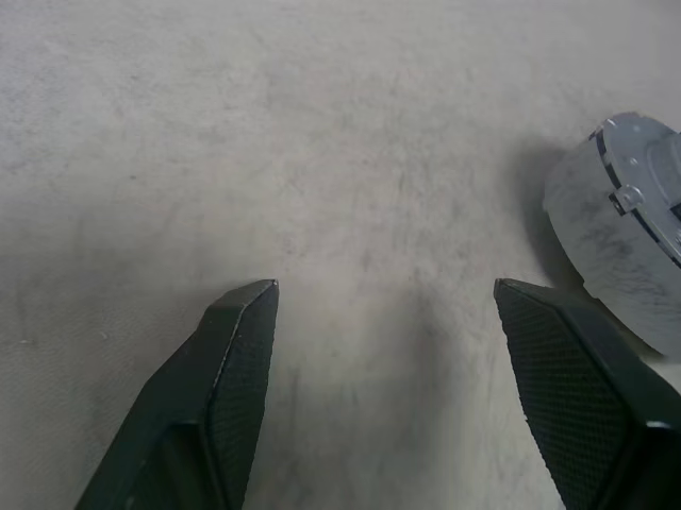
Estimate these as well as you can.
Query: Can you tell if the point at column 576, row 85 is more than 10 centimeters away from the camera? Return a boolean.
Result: True
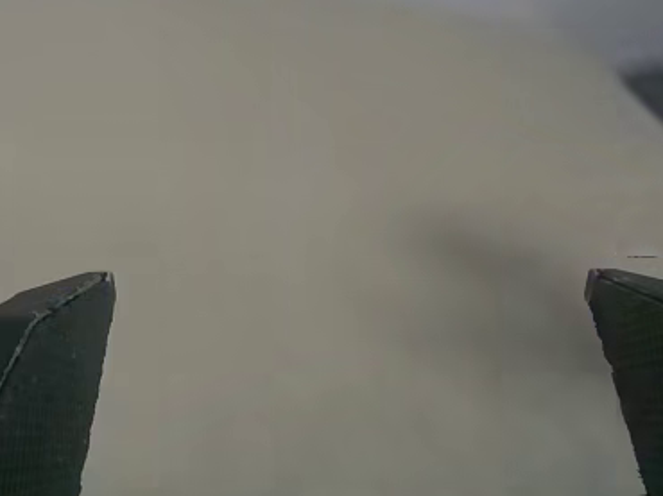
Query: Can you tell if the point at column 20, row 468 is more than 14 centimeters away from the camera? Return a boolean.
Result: False
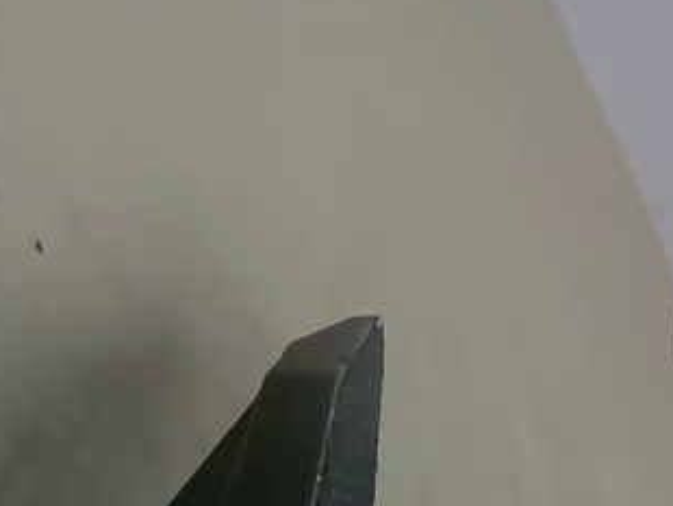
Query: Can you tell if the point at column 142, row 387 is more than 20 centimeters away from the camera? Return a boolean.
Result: False
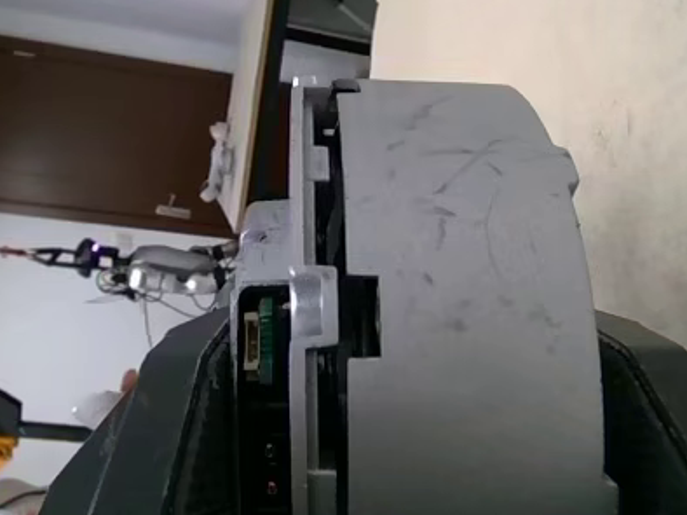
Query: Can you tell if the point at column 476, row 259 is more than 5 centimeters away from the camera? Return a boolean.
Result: True
